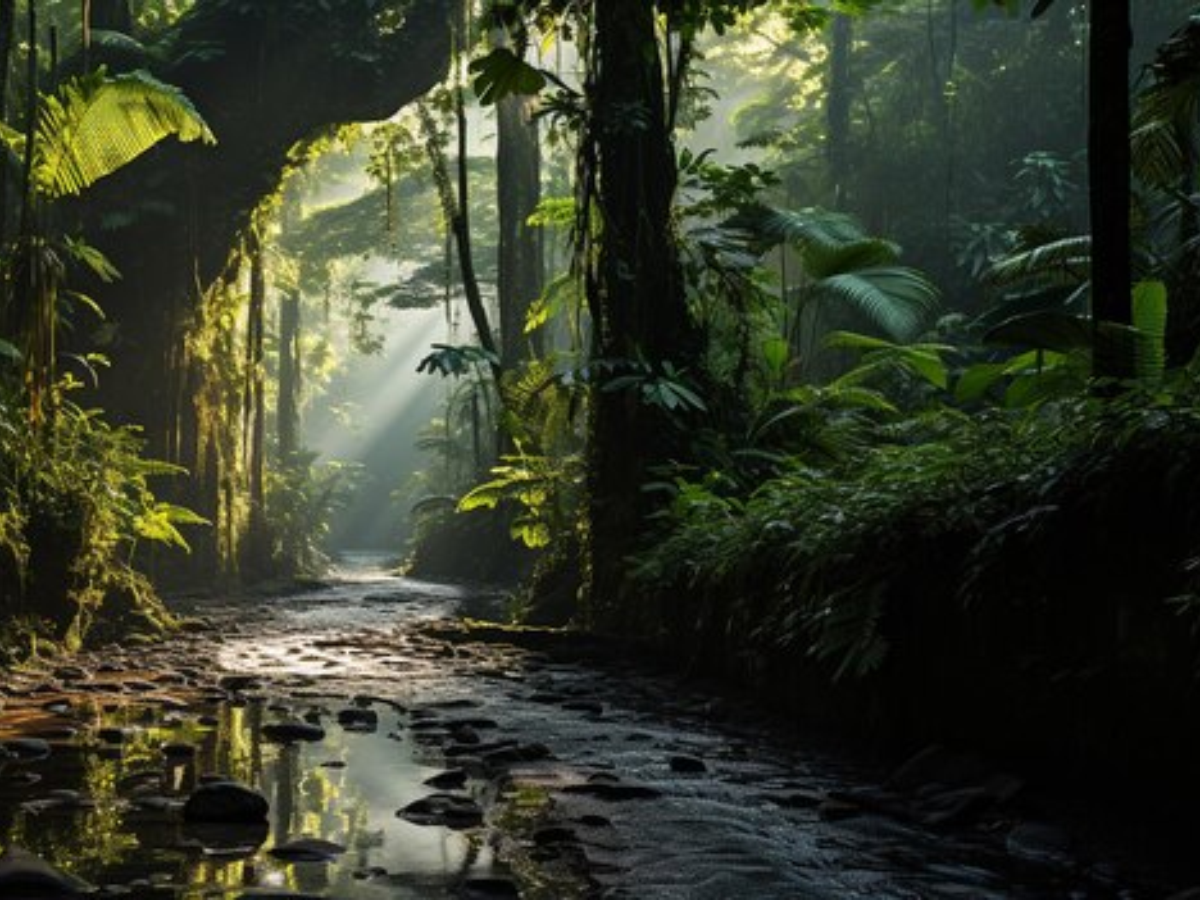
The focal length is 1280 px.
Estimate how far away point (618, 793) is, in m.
4.02
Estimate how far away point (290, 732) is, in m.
5.21
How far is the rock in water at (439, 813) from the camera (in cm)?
373.3
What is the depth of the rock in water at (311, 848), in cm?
326.9
